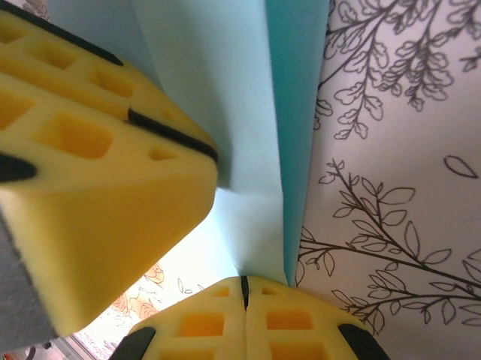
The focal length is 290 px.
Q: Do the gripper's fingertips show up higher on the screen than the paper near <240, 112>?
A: no
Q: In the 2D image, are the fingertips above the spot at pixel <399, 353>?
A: yes
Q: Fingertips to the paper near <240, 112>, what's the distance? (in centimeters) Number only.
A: 6
